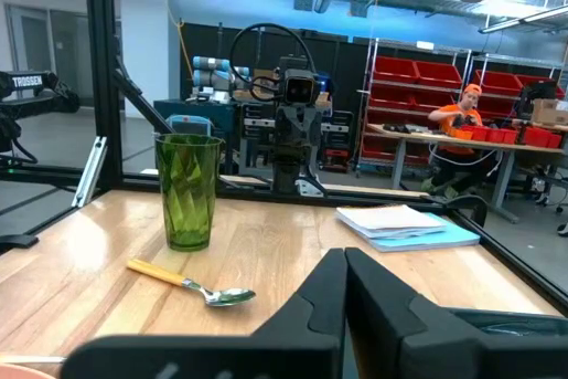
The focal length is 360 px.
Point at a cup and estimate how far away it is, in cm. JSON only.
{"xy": [186, 150], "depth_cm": 47.2}
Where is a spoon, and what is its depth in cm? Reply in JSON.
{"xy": [228, 297], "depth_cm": 39.1}
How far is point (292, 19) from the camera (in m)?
4.33
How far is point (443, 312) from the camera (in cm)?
6.6
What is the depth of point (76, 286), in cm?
40.8
